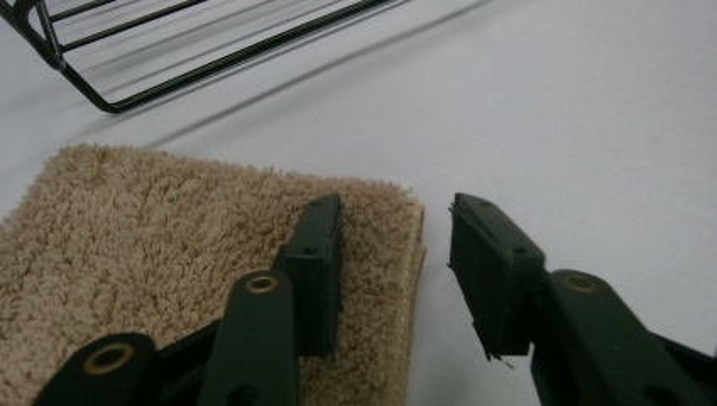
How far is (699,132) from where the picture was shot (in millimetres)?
149

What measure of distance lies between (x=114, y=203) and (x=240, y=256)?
0.047 metres

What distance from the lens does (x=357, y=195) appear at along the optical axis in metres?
0.112

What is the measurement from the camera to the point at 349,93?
16.0cm

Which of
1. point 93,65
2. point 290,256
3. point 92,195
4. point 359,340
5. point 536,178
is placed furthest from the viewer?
point 93,65

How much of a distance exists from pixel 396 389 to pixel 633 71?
0.172 meters

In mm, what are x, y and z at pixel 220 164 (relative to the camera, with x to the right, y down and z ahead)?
(-47, -13, 124)

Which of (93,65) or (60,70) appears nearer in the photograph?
(60,70)

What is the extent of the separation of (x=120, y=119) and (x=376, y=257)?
0.422 ft

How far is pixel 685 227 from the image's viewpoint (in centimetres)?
13.1

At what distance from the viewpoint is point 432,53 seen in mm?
170

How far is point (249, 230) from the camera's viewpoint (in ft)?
0.370

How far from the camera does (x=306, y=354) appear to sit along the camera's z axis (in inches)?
2.90

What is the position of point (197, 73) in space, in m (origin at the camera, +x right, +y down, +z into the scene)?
(-0.072, -0.058, 0.163)

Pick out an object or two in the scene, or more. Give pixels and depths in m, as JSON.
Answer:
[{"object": "folded beige towel", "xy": [169, 254], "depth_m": 0.109}]

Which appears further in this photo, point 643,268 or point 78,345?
point 643,268

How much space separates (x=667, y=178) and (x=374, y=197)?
4.62 inches

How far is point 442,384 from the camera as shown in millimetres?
109
